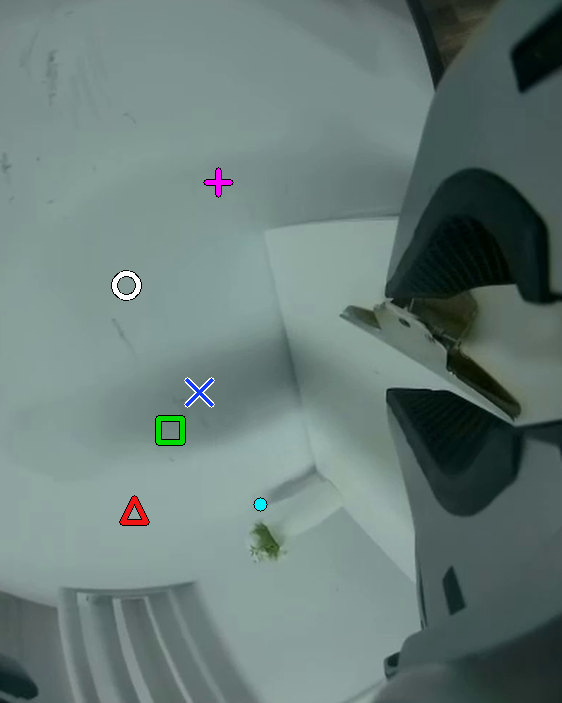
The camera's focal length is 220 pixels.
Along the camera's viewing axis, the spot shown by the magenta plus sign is 284 mm out.
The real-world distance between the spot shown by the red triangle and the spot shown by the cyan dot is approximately 428 mm.
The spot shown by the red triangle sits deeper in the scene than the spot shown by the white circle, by 174 mm.
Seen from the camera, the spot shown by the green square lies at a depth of 425 mm.
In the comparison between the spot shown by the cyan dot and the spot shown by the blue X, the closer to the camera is the spot shown by the blue X.
